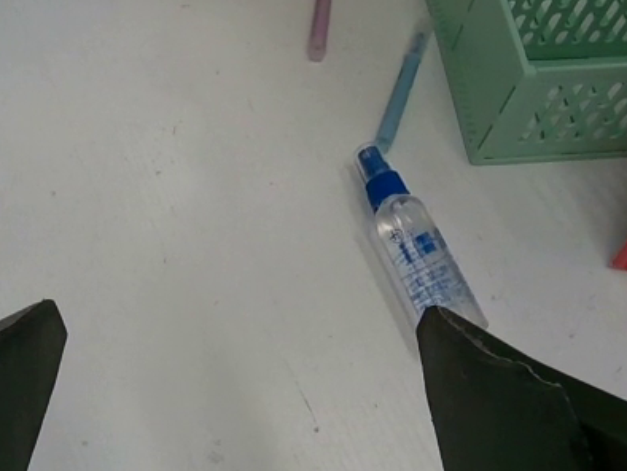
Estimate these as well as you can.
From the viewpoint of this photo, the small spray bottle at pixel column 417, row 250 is 14 in away.
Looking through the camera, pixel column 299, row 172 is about 16 in away.
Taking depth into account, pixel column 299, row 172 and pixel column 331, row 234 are 2 in apart.
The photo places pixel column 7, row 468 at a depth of 5 in.
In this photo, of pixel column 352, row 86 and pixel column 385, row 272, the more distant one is pixel column 352, row 86.
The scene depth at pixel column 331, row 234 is 15 in.
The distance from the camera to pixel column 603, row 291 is 15 in.
